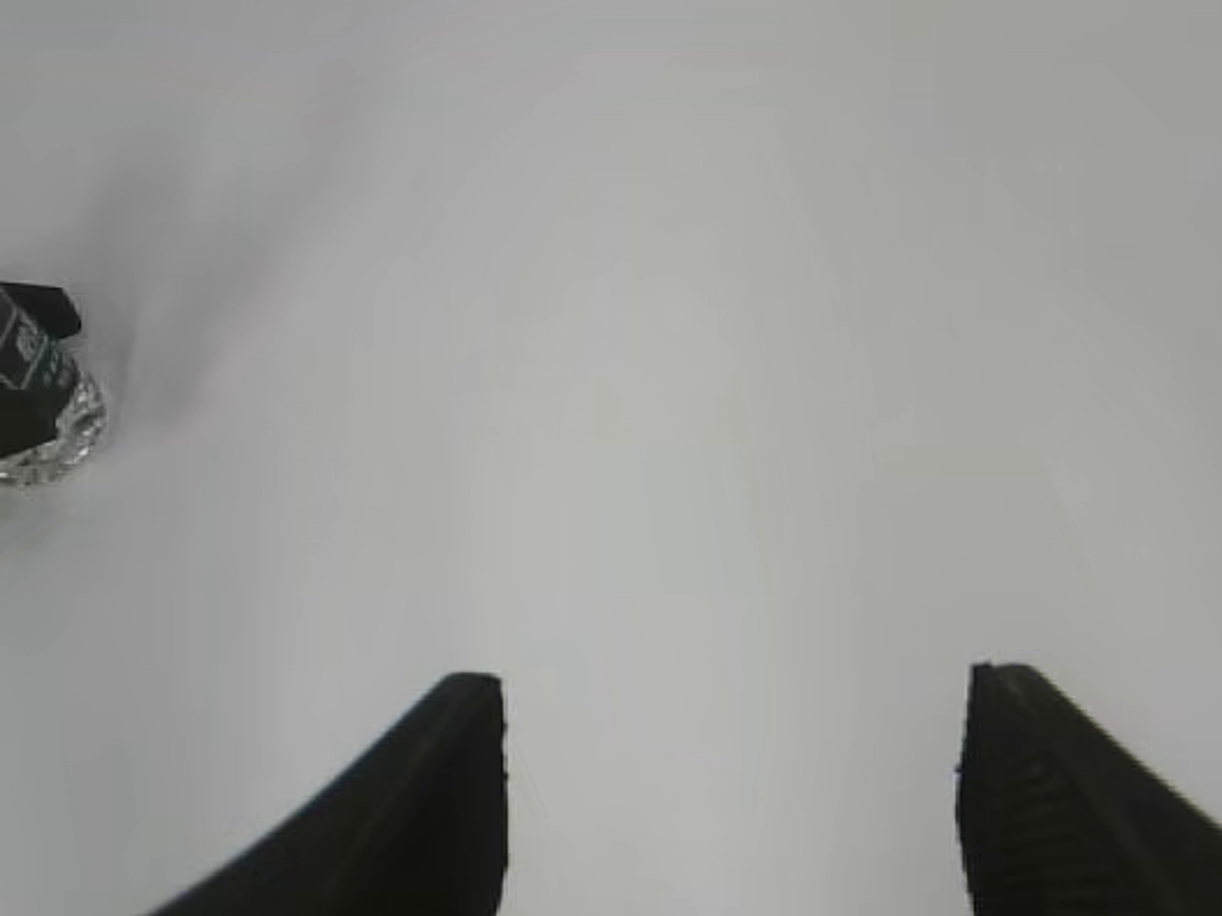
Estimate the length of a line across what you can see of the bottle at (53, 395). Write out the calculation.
Physical size: about 8.4 cm
Edges: (53, 288), (53, 481)
Size in pixels = 481 - 288 = 193 px
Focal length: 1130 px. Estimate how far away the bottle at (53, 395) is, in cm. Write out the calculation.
Distance from the camera = focal length * physical size / size in pixels = 1130 * 8.4 / 193 = 49.2 cm
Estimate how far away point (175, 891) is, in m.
0.382
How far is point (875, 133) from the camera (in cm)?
53.4
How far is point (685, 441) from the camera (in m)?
0.456
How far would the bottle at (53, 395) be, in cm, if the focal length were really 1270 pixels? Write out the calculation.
Distance from the camera = focal length * physical size / size in pixels = 1270 * 8.4 / 193 = 55.3 cm
